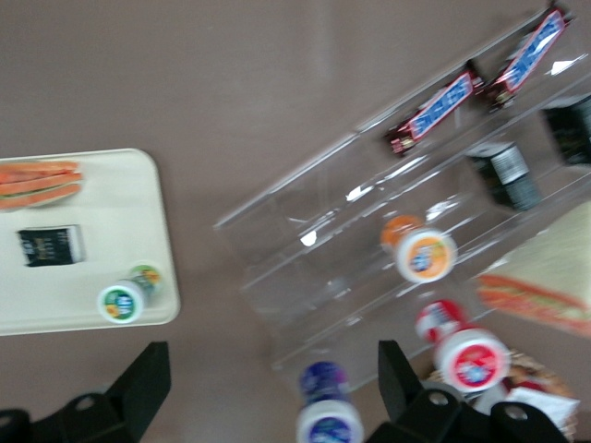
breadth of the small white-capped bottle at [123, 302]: 0.050 m
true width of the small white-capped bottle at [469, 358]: 0.055 m
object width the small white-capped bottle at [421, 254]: 0.055 m
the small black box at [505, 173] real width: 0.045 m
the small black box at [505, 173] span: 0.080 m
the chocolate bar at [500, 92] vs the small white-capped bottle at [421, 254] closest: The small white-capped bottle
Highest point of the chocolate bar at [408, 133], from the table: 0.048 m
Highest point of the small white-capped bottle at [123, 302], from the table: 0.087 m
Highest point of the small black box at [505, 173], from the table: 0.142 m
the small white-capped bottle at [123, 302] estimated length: 0.097 m
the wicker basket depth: 0.541 m
